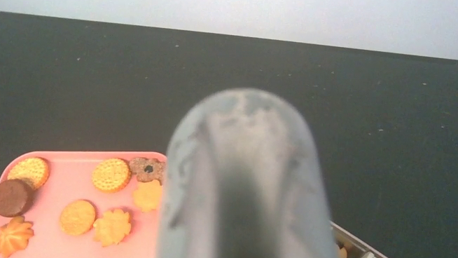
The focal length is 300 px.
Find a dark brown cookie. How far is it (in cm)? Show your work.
Pixel: (11, 202)
Opposite edges: (11, 179), (11, 216)
Span in pixels = 216 - 179 = 37 px
Real span ≈ 4.2 cm
Distance from the camera = focal length · real span / span in pixels = 300 · 4.2 / 37 = 34.1 cm
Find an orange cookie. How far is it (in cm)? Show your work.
Pixel: (77, 216)
Opposite edges: (59, 217), (94, 217)
Span in pixels = 94 - 59 = 35 px
Real span ≈ 4.1 cm
Distance from the camera = focal length · real span / span in pixels = 300 · 4.1 / 35 = 35.1 cm
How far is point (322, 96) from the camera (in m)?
0.469
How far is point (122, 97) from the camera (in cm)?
47.2
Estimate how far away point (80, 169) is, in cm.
39.3
